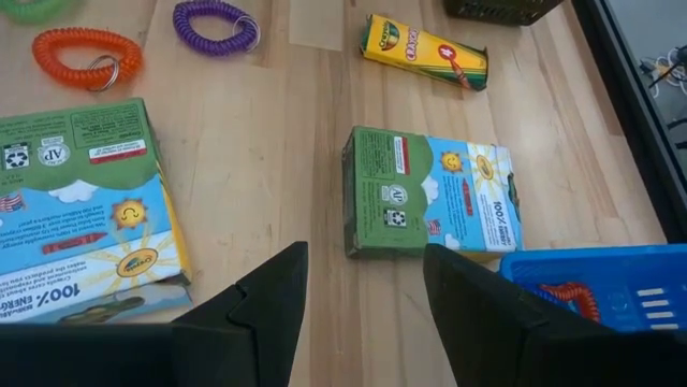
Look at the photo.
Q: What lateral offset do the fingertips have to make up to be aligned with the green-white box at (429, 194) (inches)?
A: Right: 1.6 inches
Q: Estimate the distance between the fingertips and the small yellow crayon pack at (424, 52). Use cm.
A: 20.5 centimetres
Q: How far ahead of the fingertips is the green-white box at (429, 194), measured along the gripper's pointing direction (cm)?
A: 9.1 centimetres
